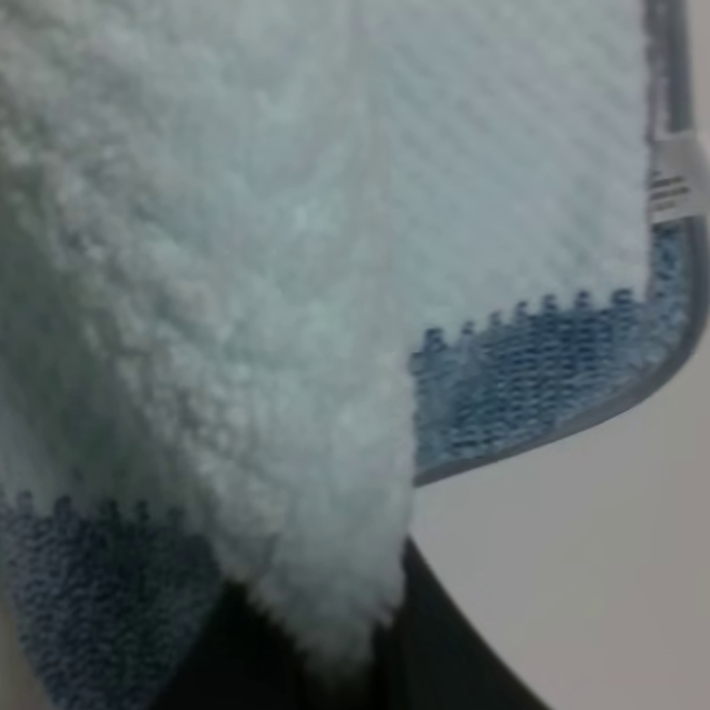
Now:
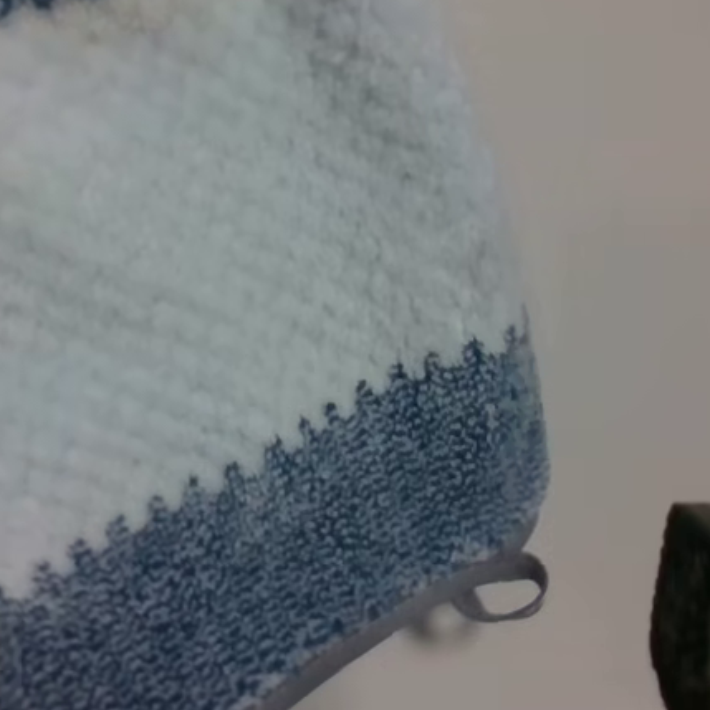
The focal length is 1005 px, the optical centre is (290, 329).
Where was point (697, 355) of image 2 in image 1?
out of view
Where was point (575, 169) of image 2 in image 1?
out of view
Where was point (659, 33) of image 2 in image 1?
out of view
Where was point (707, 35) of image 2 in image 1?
out of view
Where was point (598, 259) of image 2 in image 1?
out of view
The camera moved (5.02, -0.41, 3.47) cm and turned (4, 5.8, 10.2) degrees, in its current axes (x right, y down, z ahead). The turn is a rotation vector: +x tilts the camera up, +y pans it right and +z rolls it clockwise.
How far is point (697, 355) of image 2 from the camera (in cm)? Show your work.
Match in image 1: out of view, so can't triangulate
Estimated depth ≈ 28.8 cm
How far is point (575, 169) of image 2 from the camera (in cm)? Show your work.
Match in image 1: out of view, so can't triangulate
Estimated depth ≈ 26.1 cm
